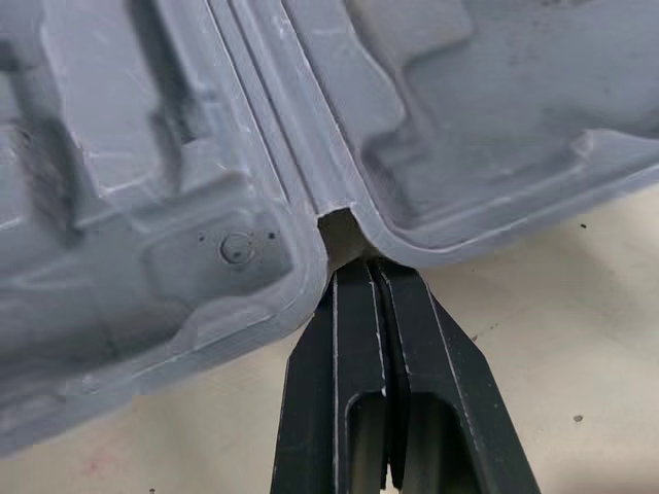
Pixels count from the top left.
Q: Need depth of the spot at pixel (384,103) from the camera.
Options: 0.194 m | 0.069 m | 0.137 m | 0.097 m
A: 0.097 m
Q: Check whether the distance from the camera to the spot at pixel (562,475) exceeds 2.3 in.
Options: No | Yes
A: Yes
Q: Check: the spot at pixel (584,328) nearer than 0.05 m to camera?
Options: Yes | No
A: No
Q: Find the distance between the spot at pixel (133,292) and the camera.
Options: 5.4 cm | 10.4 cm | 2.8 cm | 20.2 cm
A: 10.4 cm
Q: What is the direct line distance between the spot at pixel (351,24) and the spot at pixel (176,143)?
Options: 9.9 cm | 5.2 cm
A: 5.2 cm
